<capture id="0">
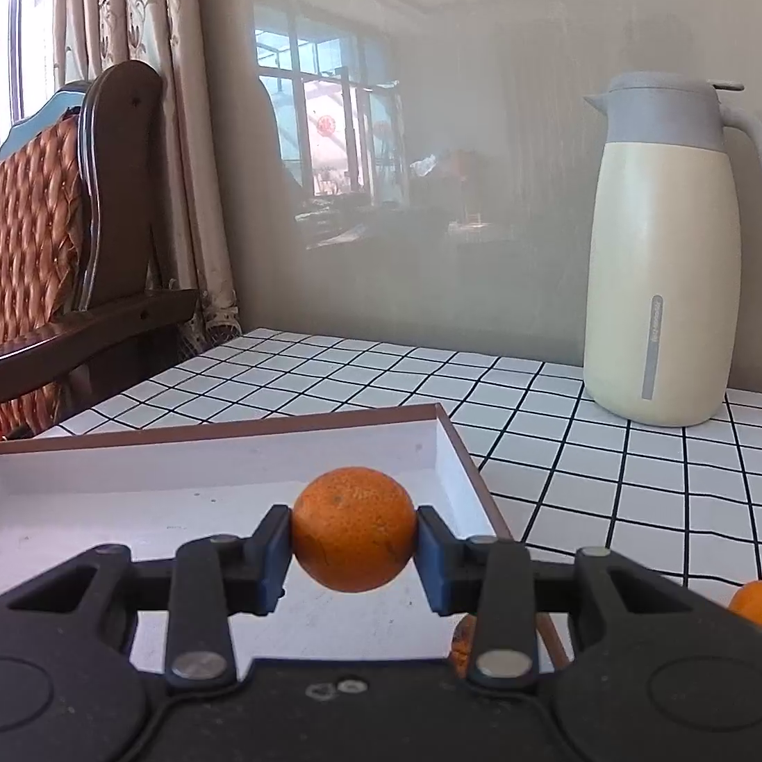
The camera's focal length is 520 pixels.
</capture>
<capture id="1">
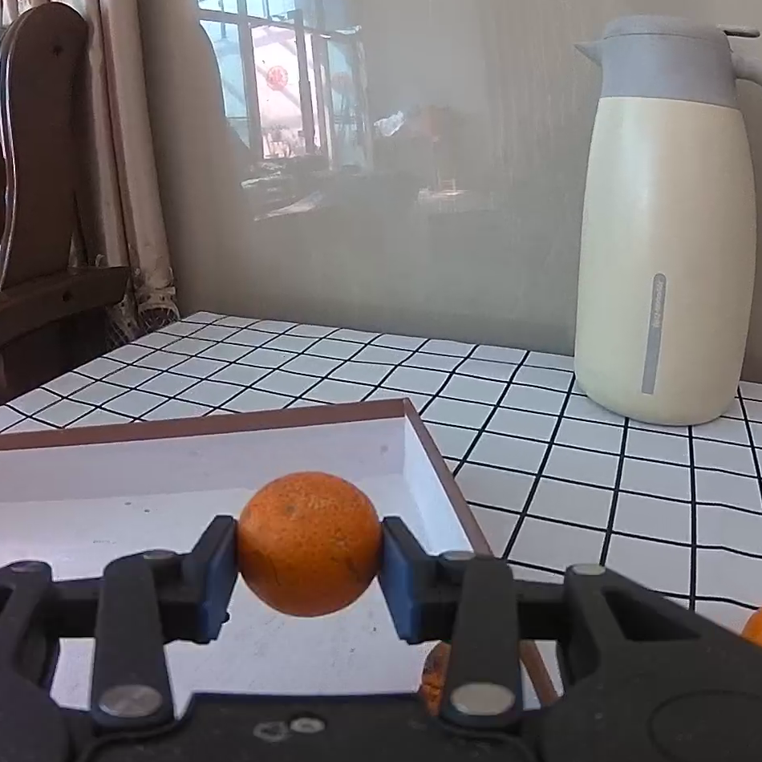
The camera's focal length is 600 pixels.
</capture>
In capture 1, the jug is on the right.
